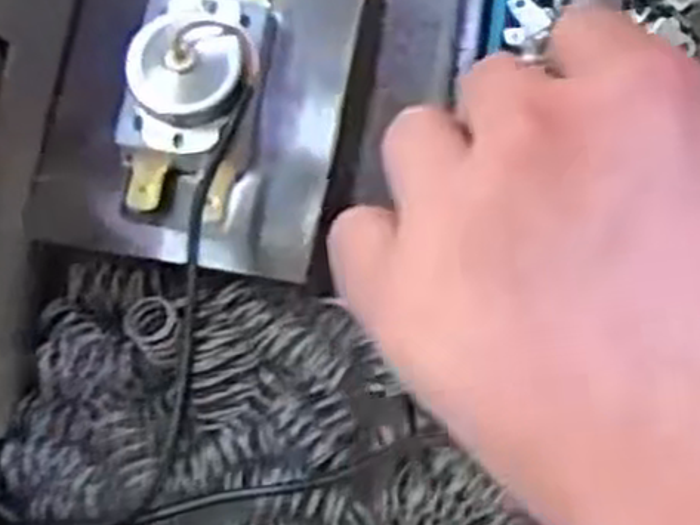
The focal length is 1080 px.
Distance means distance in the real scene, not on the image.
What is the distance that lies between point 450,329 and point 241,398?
0.086 m

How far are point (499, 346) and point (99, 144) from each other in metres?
0.120

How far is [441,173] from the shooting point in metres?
0.206

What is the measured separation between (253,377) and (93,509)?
0.046 m

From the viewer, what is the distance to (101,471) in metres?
0.261

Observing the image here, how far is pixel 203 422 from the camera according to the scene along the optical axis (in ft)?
0.850

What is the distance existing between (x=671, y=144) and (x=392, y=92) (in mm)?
104

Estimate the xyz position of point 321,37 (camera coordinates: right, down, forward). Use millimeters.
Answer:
(-6, -52, 251)

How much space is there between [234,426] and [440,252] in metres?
0.087

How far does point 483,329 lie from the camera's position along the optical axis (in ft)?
0.594

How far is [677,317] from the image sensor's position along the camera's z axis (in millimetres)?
168

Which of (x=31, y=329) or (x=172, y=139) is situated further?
(x=31, y=329)

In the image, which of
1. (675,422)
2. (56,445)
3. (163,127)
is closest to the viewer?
(675,422)

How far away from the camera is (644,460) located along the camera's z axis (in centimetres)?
16.6

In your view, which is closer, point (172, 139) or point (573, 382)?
point (573, 382)

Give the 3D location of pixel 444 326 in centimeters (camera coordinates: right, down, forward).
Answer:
(1.6, 1.1, 18.6)

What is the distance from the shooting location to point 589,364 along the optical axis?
17.0 centimetres

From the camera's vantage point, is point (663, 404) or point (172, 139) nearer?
point (663, 404)

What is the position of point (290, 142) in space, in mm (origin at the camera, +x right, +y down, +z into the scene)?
(-13, -28, 250)

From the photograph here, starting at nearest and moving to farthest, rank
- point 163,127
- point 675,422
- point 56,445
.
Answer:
point 675,422 → point 163,127 → point 56,445

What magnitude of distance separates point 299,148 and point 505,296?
0.277 ft

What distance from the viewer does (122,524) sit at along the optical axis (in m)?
0.258

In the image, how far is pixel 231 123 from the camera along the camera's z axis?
238 mm
